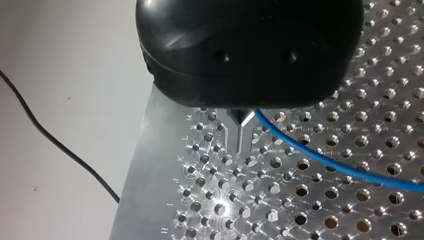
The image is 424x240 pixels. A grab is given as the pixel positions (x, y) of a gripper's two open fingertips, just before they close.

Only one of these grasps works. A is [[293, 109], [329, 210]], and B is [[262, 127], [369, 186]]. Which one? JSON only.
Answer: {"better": "B", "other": "slips"}

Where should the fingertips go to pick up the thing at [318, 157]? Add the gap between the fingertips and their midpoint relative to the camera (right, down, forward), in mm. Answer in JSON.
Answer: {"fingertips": [[265, 128], [363, 187]], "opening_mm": 84, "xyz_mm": [72, 20, 231]}

